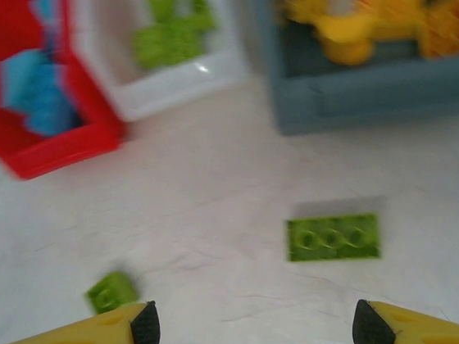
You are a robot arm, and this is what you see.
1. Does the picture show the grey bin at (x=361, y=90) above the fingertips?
yes
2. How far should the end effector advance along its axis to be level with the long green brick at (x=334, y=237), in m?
0.123 metres
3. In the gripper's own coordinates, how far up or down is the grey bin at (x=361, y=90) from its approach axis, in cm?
4.5 centimetres up
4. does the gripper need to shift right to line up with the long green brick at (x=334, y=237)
yes
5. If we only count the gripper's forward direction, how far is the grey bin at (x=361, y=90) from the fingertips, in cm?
13.9 centimetres
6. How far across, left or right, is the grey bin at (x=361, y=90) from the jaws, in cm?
6.6 centimetres to the right
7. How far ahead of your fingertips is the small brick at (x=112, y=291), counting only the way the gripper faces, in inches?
5.6 inches
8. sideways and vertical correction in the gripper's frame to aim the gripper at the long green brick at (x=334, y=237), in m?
0.057 metres to the right, then 0.052 metres down
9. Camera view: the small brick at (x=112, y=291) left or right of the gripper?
left
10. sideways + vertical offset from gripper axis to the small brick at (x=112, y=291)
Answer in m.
0.119 metres to the left, then 0.120 metres down
